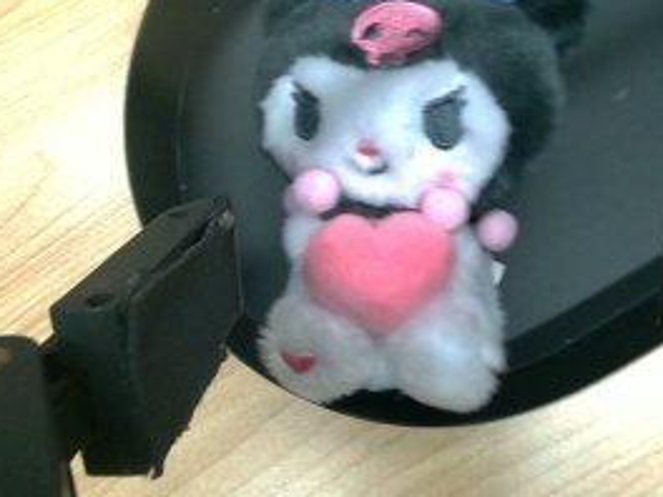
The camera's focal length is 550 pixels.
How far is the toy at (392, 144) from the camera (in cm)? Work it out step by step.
True span ≈ 5.9 cm
Edges: (265, 115), (519, 174)
Span in pixels = √((519 − 265)² + (174 − 115)²) = 261 px
Distance = focal length × true span / span in pixels = 550 × 5.9 / 261 = 12.4 cm
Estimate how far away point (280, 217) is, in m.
0.17
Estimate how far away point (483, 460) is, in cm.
16.2
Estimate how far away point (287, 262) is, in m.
0.17
